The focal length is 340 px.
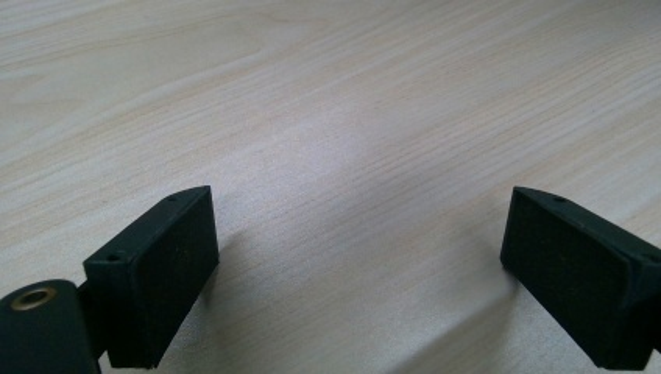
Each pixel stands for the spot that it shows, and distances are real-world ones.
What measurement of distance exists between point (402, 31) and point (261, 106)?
0.09 meters

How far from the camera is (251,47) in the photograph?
183mm

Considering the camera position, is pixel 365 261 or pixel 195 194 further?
pixel 365 261

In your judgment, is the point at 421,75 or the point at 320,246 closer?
the point at 320,246

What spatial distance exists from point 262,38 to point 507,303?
0.17 m

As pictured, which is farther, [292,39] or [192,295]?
[292,39]

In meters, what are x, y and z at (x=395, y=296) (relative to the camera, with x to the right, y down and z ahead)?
(0.024, 0.040, 0.124)

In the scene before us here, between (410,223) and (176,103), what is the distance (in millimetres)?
124

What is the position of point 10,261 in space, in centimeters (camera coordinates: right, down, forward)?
(-12.2, 2.8, 12.8)

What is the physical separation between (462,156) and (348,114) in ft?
0.18

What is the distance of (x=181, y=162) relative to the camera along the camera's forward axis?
149 mm

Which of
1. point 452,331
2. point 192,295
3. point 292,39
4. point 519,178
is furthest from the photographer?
point 292,39

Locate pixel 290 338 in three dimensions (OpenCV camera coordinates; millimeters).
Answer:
(-14, 52, 117)

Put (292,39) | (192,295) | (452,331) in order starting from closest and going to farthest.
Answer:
(192,295) < (452,331) < (292,39)

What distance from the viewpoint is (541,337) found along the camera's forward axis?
118 mm

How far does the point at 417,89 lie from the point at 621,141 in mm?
98

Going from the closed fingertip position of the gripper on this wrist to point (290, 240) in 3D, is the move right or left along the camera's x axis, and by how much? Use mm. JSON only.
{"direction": "left", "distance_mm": 25}

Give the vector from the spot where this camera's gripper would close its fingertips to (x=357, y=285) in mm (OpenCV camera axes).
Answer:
(0, 29, 12)

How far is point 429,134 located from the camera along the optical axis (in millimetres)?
158

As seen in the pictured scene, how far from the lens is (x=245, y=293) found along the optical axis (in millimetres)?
124

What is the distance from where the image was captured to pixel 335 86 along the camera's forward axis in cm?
17.0

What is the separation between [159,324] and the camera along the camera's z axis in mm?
70

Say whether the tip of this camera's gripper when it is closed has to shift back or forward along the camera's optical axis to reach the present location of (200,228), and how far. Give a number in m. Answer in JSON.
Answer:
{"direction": "back", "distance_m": 0.025}

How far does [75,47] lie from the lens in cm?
18.2

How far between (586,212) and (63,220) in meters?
0.18

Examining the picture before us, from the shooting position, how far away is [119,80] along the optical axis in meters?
0.17

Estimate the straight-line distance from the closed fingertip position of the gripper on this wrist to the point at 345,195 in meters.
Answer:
0.03
